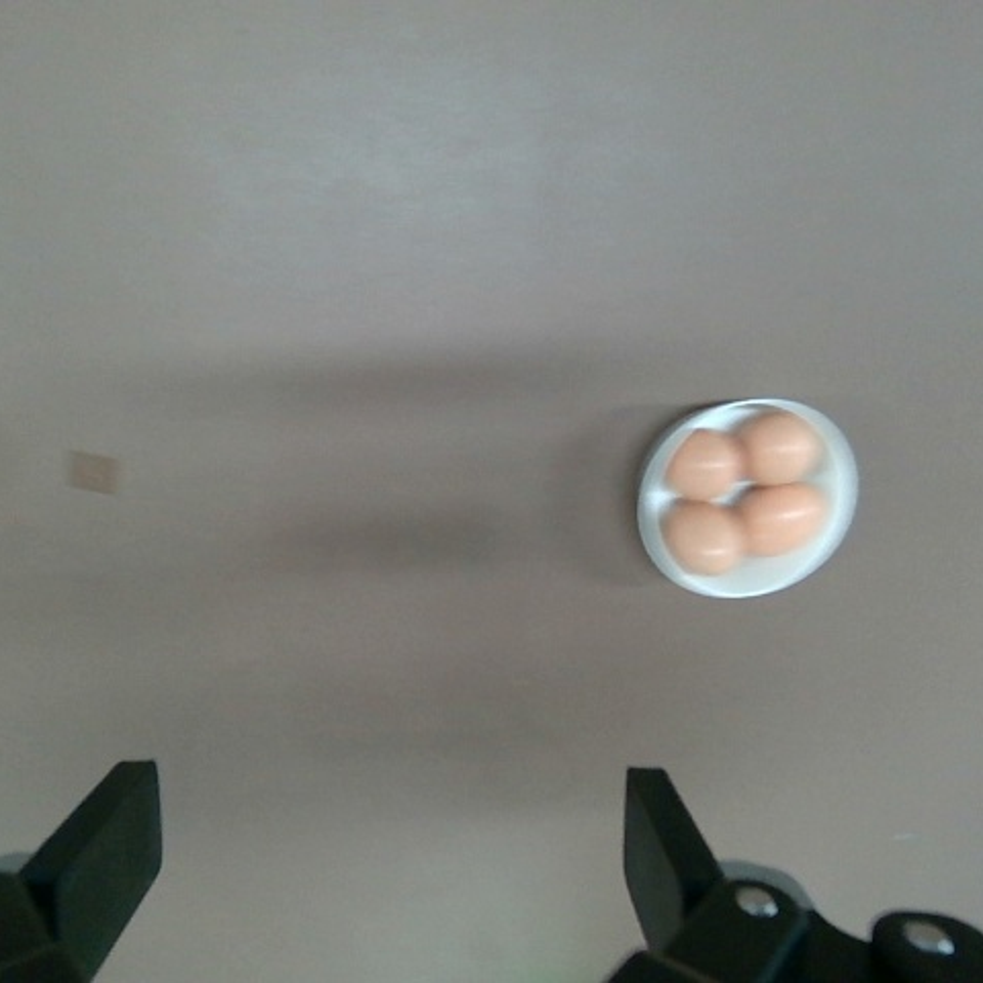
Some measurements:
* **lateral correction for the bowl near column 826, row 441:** right
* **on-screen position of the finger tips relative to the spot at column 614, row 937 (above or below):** above
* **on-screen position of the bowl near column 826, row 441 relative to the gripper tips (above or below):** above
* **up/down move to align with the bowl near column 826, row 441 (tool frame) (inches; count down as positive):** -2.2
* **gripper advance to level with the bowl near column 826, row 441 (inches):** 11.9
